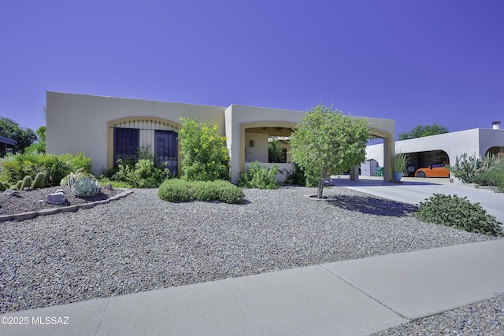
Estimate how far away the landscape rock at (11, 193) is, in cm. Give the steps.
Endpoints: (3, 192), (18, 193)
Physical span ≈ 36.3 cm
Span in pixels = √((18 − 3)² + (193 − 192)²) = 15 px
Focal length ≈ 240 px
Depth = focal length × physical span ÷ span in pixels = 240 × 36.3 ÷ 15 = 580.8 cm
